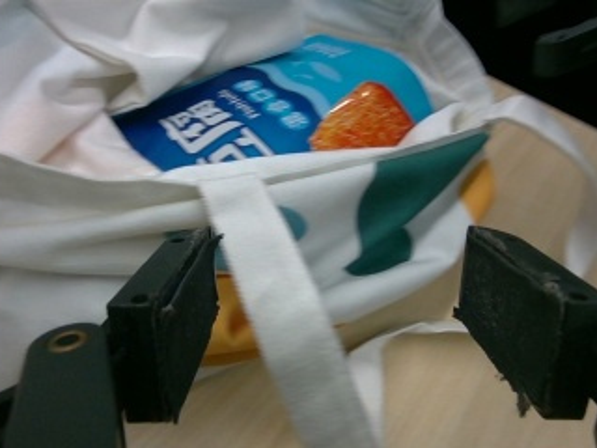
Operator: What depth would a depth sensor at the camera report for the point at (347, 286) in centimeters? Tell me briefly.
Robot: Close to 19.0 cm.
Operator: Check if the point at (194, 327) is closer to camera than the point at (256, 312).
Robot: Yes.
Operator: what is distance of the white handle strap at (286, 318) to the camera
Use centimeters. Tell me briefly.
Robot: Approximately 12.7 cm.
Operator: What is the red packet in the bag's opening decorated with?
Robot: The packet is blue, not red, and it has white lettering and a picture of an orange-brown piece of food.
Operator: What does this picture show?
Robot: Two worn black gripper jaws are positioned in front of a white fabric bag with colored shapes and a blue food packet inside it, resting on a light wood-look surface.
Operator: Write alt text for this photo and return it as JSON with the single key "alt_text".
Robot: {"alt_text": "A white cloth bag with green and orange shapes lies on a pale wood-look surface, with a blue snack packet showing at its opening and dark gripper jaws on either side."}
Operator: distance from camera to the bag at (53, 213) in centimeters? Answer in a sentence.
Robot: The camera is 15.0 cm from the bag at (53, 213).
